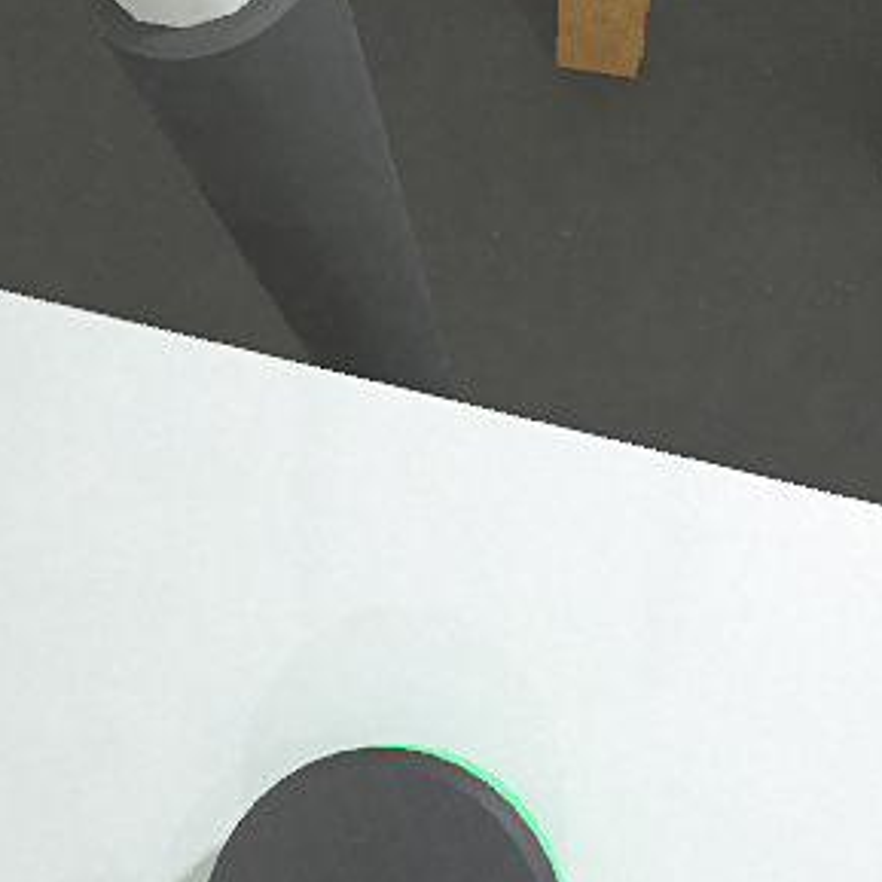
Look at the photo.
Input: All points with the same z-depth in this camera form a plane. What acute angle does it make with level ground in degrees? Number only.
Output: 22
